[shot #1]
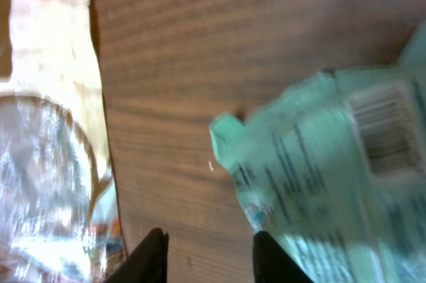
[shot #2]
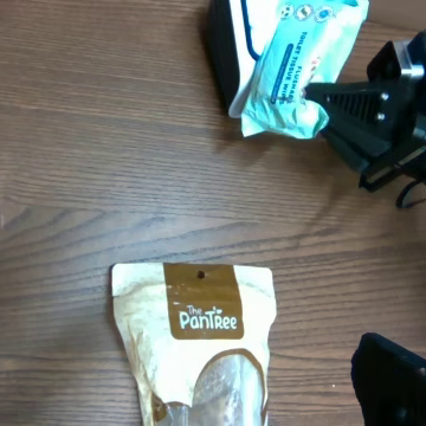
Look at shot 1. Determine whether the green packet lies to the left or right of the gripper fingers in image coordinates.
Right.

